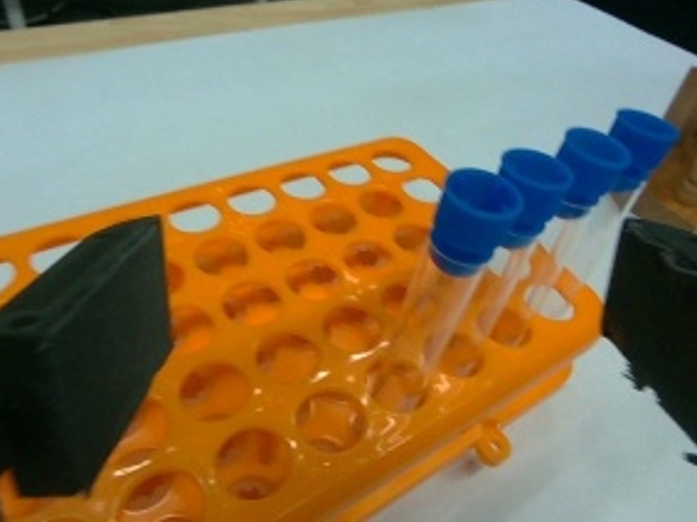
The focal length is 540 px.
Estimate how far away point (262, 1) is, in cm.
178.8
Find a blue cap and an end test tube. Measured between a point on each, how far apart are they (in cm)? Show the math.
Blue cap: pixel (538, 173), depth ≈ 12.3 cm
End test tube: pixel (414, 355), depth ≈ 14.2 cm
Gap in the image plane ≈ 5.3 cm
Depth gap = 14.2 - 12.3 = 1.9 cm
Straight-line distance = √(gap in the image plane² + depth gap²) = √(5.3² + 1.9²) = 5.6 cm
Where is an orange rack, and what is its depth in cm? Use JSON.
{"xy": [259, 441], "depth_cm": 13.7}
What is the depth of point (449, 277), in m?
0.121
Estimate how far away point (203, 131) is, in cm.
31.8
